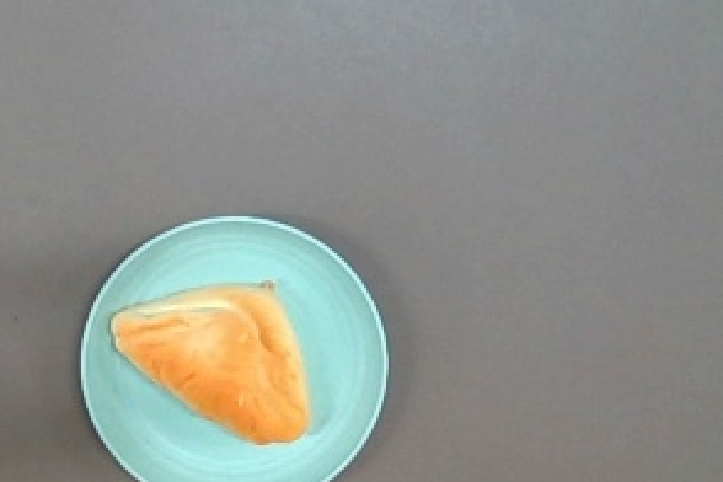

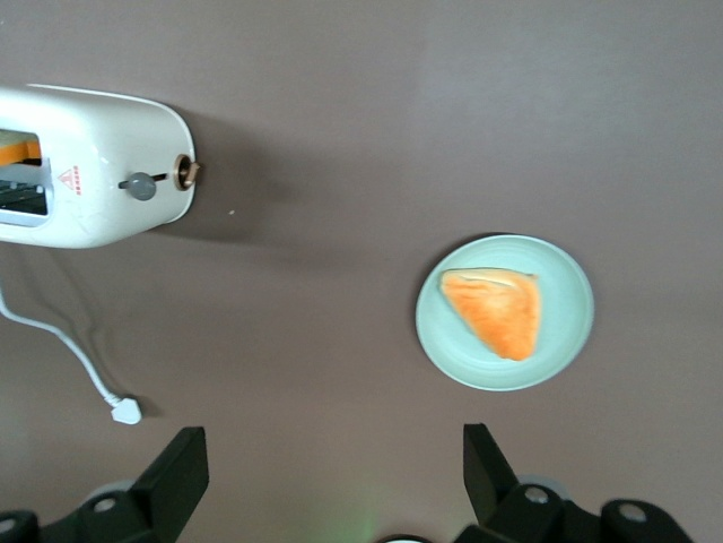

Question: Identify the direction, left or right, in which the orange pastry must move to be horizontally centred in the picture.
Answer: Left

